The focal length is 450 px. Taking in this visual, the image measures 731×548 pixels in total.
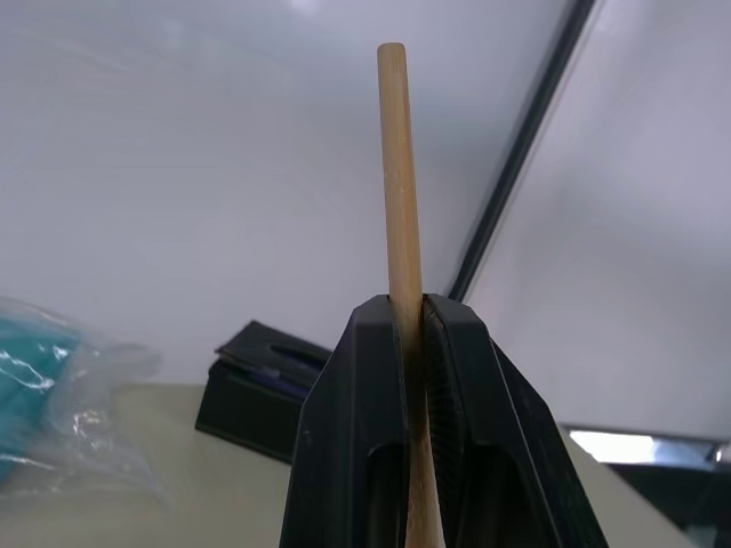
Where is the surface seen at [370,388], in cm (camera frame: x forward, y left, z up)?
(6.3, -0.1, -1.6)

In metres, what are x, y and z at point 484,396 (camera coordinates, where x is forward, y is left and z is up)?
(0.063, -0.017, -0.017)

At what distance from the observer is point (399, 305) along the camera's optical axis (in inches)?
3.65

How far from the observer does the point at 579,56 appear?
837 mm

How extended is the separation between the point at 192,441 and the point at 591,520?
46.0cm

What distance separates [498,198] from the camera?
2.975 feet

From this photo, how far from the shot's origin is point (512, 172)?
892mm

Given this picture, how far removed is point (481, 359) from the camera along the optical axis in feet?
0.227

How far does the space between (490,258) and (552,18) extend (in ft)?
1.513

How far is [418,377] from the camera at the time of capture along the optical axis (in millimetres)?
90

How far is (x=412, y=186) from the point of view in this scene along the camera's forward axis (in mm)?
100

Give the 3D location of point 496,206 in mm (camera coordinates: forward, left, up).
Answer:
(911, -263, 140)

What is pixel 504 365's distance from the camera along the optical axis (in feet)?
0.235

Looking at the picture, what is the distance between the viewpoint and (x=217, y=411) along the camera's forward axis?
1.518 feet
